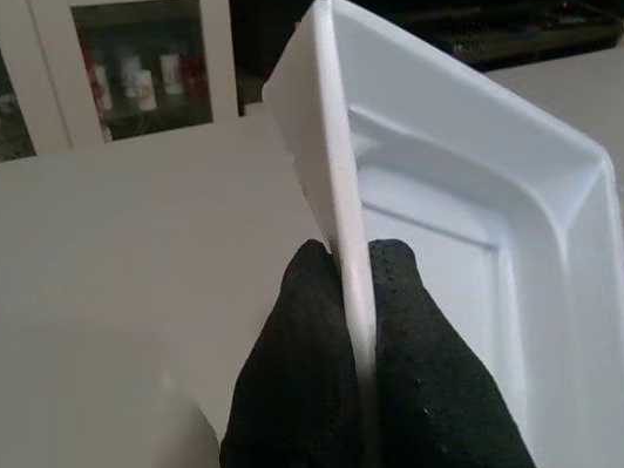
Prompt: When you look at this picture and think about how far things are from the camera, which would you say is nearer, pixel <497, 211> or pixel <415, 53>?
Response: pixel <415, 53>

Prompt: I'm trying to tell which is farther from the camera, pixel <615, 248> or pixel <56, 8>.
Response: pixel <56, 8>

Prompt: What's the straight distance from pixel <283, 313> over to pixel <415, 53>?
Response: 8.3 cm

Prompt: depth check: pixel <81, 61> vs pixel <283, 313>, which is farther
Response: pixel <81, 61>

